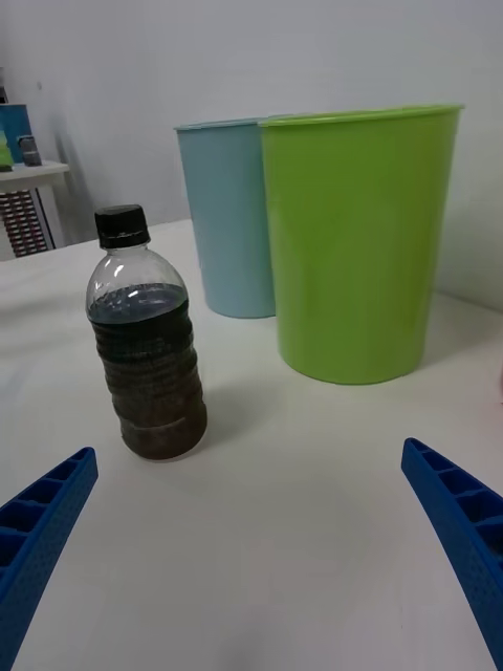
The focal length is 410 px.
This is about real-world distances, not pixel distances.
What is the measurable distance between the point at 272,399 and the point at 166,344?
0.140 metres

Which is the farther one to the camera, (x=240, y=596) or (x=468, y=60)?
(x=468, y=60)

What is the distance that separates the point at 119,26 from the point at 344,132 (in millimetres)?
1062

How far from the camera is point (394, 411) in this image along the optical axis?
1.142 feet

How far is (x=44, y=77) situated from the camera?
1769mm

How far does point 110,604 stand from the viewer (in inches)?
8.84

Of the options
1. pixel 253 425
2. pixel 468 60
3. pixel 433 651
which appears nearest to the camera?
pixel 433 651

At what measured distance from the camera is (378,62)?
0.497m

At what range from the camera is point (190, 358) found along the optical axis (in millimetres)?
296

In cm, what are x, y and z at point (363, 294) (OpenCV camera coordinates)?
(9.7, -3.7, 34.4)

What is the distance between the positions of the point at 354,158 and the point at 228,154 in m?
0.178

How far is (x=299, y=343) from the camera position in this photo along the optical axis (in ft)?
1.301

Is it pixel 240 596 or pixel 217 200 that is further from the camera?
pixel 217 200

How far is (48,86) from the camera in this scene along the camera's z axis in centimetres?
177.4

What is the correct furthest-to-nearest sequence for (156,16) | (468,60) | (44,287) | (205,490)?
(156,16) > (44,287) > (468,60) > (205,490)

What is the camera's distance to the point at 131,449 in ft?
1.044

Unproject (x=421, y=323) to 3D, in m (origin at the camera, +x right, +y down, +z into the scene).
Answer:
(0.162, -0.014, 0.382)

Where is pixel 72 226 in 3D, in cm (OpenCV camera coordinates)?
(-100.3, -64.3, 235.9)

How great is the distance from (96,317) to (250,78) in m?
0.613

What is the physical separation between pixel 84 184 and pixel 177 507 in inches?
73.38

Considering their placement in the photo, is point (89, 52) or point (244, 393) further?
point (89, 52)

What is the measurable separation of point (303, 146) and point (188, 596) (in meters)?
0.303

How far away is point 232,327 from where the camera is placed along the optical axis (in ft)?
1.672
